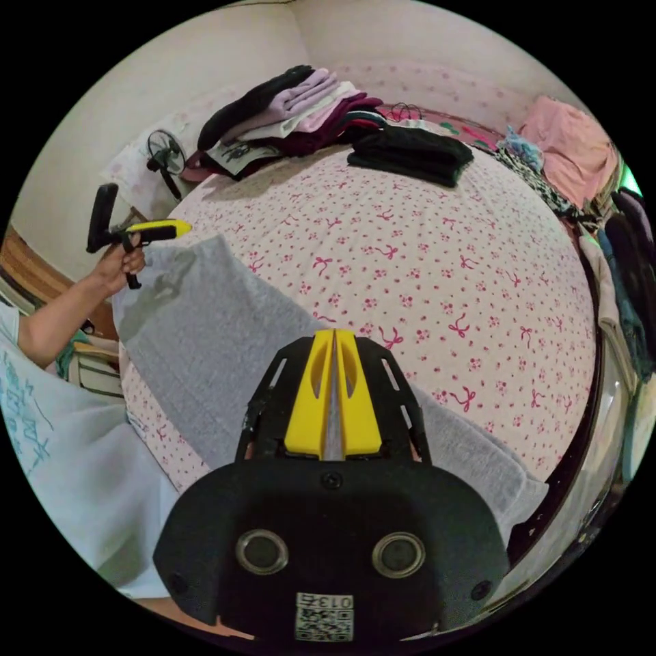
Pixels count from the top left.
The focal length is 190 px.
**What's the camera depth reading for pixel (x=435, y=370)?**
228 mm

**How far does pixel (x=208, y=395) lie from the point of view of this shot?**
252 mm

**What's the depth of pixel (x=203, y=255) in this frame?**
341 mm

